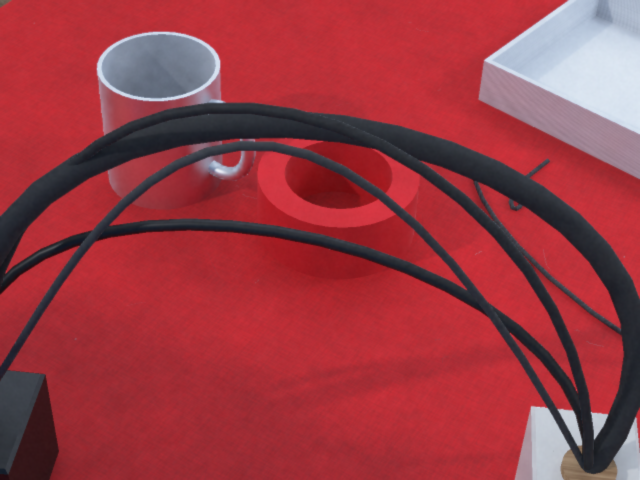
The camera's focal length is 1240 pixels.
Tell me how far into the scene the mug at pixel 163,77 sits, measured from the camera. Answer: 93.0 centimetres
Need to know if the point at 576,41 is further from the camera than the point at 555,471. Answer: yes
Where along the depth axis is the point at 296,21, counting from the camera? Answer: 110.4 centimetres
